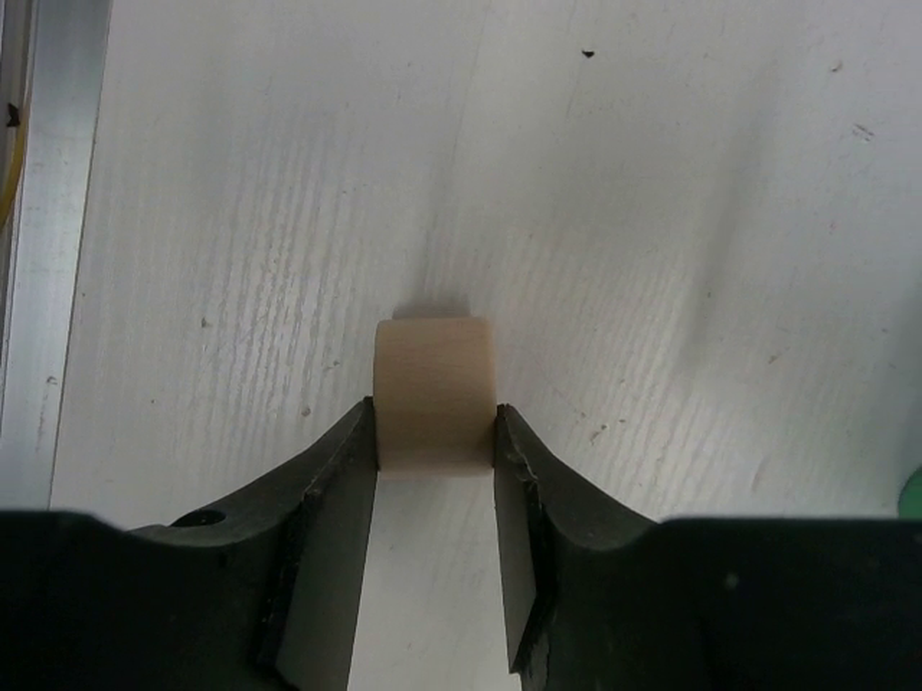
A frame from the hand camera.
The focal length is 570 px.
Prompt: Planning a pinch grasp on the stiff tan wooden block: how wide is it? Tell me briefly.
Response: For the stiff tan wooden block, the width is 1.1 in.

